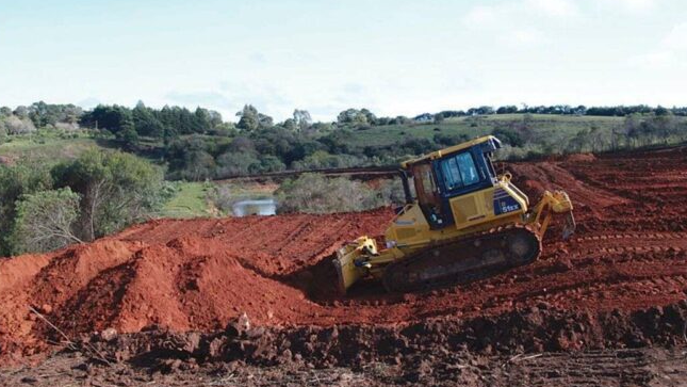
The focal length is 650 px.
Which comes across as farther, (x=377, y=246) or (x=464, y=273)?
(x=377, y=246)

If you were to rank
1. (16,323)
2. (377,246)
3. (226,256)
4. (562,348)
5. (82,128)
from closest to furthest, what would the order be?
(562,348) < (16,323) < (226,256) < (377,246) < (82,128)

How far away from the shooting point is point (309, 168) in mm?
50141

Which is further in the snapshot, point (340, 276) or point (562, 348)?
point (340, 276)

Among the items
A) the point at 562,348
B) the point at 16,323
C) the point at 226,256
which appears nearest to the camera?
the point at 562,348

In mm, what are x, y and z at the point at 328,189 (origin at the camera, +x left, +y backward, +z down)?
(635, -27629, -184)

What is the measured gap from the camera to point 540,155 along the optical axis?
1554 inches

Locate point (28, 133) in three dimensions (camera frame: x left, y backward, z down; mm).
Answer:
(33007, -67782, -6250)

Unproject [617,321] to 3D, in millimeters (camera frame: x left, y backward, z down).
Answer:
(-3146, -7450, 1468)

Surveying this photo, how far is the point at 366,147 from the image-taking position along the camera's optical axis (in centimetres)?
6086

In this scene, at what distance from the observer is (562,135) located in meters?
50.5

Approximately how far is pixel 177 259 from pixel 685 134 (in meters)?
35.7

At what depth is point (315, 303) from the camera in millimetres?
11032

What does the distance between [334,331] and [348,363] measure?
56 cm

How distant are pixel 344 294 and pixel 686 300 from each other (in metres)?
5.50

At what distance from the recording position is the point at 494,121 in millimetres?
74345

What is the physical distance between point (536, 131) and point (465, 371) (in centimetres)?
5544

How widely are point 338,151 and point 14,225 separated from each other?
41.8 m

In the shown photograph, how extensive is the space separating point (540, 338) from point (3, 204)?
74.0ft

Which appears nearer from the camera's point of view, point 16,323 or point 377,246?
point 16,323

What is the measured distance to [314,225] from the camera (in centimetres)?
1956

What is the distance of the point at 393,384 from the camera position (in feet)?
22.3

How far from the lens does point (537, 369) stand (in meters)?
6.81
